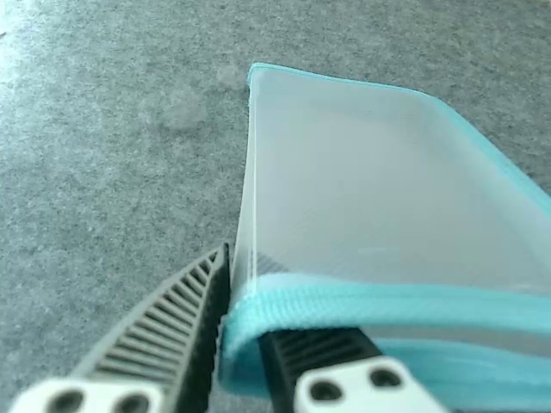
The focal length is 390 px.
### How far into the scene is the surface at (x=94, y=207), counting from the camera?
~0.207 m

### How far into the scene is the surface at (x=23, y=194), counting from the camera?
~0.207 m

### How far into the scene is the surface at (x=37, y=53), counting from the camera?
~0.246 m

